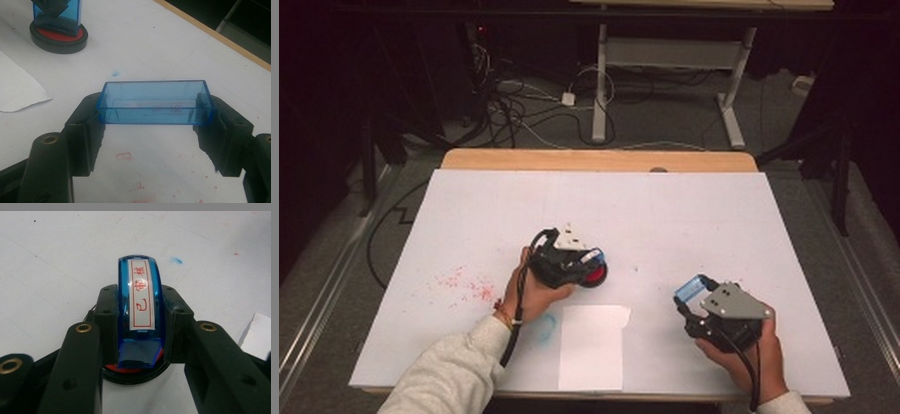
Operator: I need the actual distance from pixel (x=24, y=272) to the stamp at (x=140, y=301), not the on-screen one.
(A) 284mm
(B) 136mm
Robot: B
Operator: Nearer to camera: the stamp at (x=140, y=301), or pixel (x=23, y=301)?
(A) pixel (x=23, y=301)
(B) the stamp at (x=140, y=301)
Robot: B
Operator: State how much farther from the camera pixel (x=43, y=269) is than pixel (x=227, y=339).
(A) 254mm
(B) 157mm
(C) 97mm
Robot: C
Operator: Say how far pixel (x=89, y=301) is from pixel (x=227, y=339).
(A) 69mm
(B) 113mm
Robot: B
Operator: Is pixel (x=98, y=225) set back farther from the camera than pixel (x=90, y=323)?
(A) Yes
(B) No
Robot: A
Operator: In this picture, how far from the camera is pixel (x=89, y=301)?
(A) 92mm
(B) 155mm
Robot: B
Operator: Where along the depth axis is pixel (x=24, y=272), counting from the camera?
(A) 780mm
(B) 466mm
(C) 279mm
(D) 167mm
Robot: D
